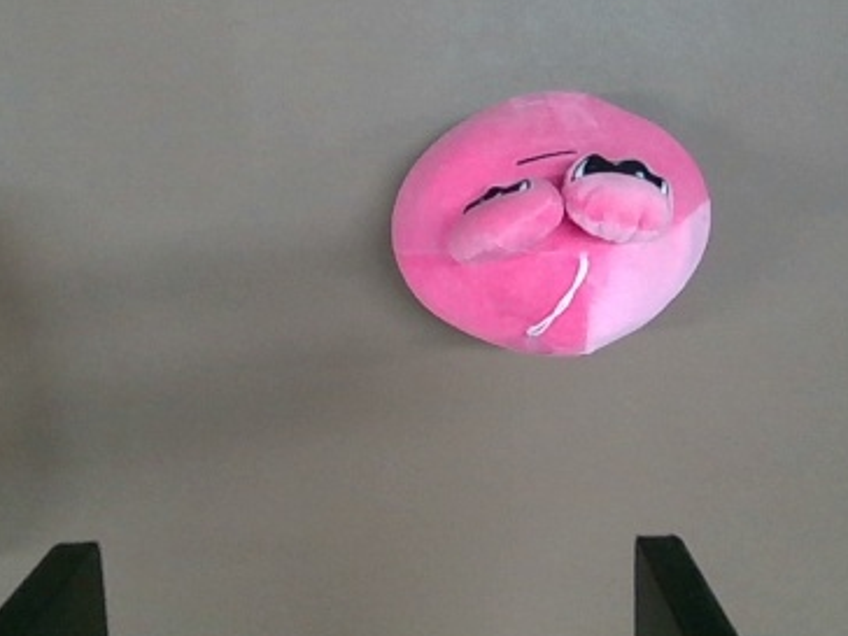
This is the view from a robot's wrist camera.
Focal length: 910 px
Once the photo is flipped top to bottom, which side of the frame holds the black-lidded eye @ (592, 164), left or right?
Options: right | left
right
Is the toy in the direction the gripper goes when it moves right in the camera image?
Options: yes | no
yes
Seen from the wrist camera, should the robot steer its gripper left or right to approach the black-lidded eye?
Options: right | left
right
